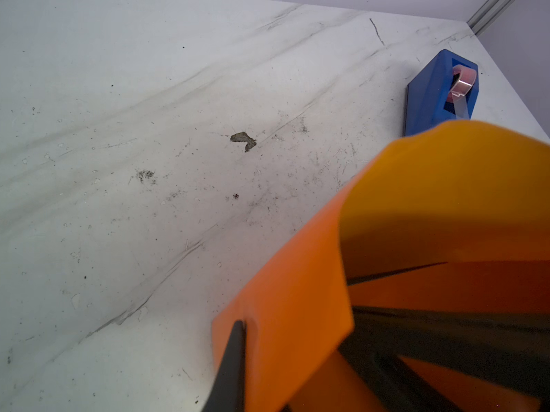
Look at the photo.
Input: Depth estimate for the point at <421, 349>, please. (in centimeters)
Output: Around 8.1 centimeters
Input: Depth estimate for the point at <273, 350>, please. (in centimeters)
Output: Around 6.9 centimeters
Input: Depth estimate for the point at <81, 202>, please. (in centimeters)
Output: Around 20.5 centimeters
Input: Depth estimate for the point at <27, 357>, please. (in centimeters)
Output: Around 15.7 centimeters
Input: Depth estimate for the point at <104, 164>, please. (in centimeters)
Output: Around 22.4 centimeters
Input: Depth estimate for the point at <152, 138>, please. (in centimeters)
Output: Around 25.1 centimeters
